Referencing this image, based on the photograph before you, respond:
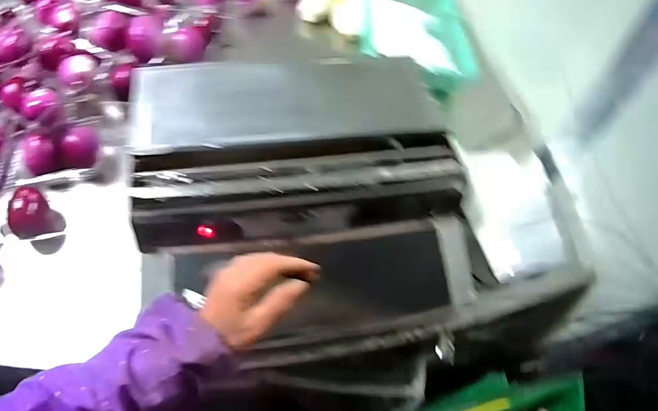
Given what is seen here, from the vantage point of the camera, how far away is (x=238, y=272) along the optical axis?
0.352 meters

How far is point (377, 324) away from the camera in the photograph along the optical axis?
0.584 metres

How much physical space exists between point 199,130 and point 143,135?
0.256 ft

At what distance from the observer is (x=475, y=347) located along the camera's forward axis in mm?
873

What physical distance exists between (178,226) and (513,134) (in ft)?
2.523

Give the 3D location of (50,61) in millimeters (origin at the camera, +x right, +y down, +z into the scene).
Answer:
(-518, -265, 599)

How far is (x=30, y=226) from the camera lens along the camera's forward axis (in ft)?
1.729

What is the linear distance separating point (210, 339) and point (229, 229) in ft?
0.756

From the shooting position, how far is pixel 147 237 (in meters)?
0.503

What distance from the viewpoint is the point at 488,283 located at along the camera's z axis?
0.652m

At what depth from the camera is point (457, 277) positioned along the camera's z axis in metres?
0.590

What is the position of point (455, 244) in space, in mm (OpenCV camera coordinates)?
(195, 63, 600)

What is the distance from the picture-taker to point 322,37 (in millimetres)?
926

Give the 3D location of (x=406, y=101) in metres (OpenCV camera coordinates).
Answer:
(0.128, -0.161, 0.629)

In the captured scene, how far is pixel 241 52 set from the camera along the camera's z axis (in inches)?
34.27
